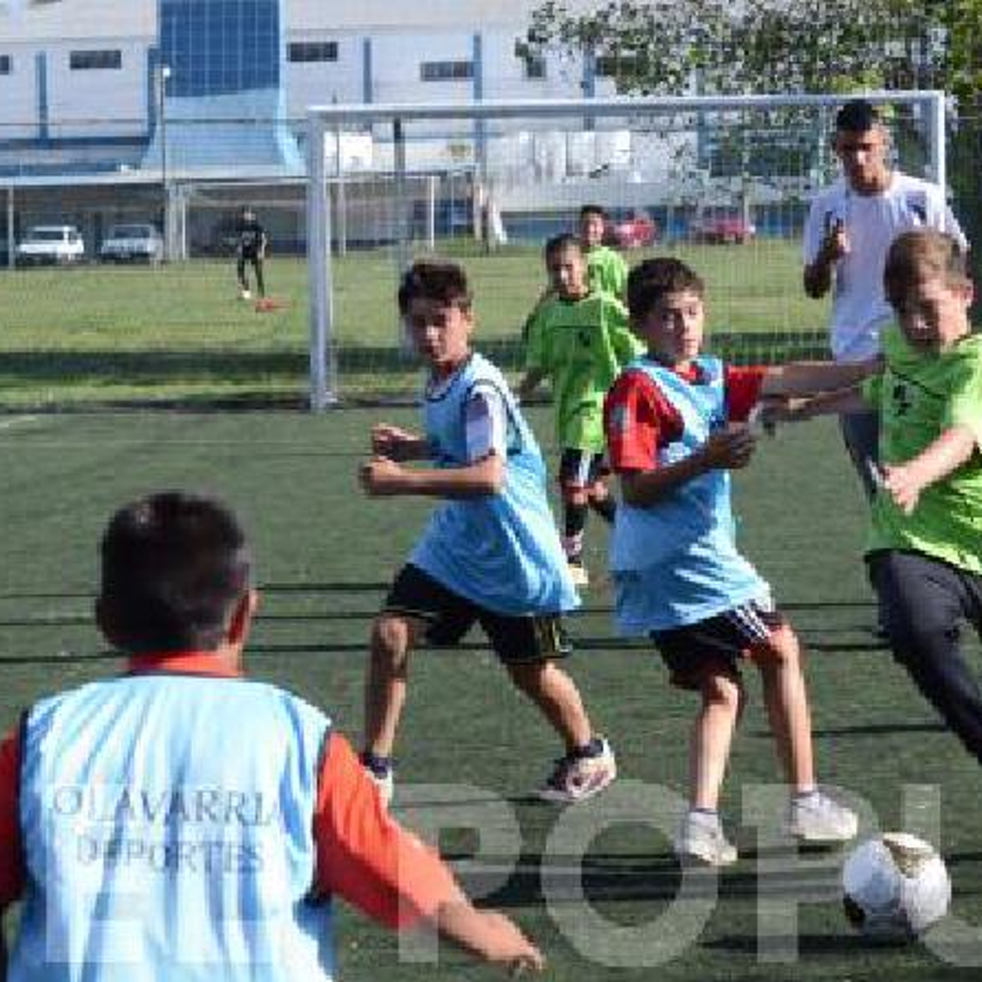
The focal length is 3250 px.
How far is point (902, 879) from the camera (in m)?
7.305
